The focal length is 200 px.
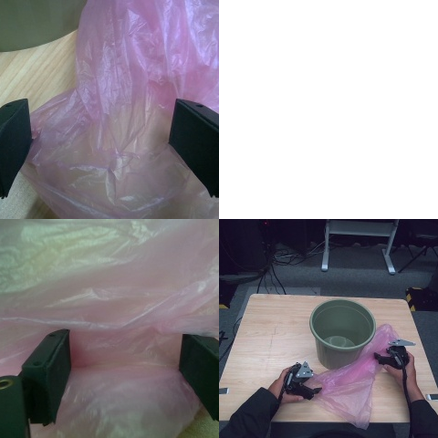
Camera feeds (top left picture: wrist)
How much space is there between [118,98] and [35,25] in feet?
0.218

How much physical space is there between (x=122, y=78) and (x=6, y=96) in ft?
0.224

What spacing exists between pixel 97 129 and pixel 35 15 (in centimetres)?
7.4

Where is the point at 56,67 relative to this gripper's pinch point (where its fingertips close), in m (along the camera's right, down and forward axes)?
(-0.030, -0.033, 0.009)

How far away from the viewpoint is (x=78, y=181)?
3.33 inches

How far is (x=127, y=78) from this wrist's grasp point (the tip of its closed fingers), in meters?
0.028

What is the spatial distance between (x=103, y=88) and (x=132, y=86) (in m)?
0.016

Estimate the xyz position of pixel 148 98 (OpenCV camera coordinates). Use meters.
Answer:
(0.020, -0.006, 0.108)

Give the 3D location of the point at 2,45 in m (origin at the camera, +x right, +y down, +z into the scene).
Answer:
(-0.068, -0.041, 0.118)

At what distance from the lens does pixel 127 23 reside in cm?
13.6

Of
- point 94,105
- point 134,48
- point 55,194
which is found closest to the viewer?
point 55,194

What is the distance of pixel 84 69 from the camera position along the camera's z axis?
113 millimetres

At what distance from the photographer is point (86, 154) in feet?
0.300

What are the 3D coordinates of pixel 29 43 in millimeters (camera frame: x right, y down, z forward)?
(-52, -43, 123)

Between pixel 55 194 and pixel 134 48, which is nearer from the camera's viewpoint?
pixel 55 194

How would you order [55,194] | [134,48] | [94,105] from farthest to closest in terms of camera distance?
[134,48]
[94,105]
[55,194]

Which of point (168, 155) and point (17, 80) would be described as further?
point (17, 80)

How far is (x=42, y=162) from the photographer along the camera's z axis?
0.285 ft

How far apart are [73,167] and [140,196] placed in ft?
0.100

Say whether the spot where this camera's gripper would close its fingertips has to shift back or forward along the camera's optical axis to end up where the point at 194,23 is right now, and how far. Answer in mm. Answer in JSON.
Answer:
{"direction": "forward", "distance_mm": 30}

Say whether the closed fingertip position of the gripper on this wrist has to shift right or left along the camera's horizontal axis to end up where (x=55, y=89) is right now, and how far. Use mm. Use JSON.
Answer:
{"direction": "left", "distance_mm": 27}

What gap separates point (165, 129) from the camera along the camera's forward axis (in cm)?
10.2

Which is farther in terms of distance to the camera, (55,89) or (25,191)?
(55,89)

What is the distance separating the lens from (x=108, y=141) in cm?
9.5

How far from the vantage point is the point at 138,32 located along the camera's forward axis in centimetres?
13.4

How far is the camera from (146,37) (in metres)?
0.133

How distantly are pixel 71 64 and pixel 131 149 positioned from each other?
62 mm
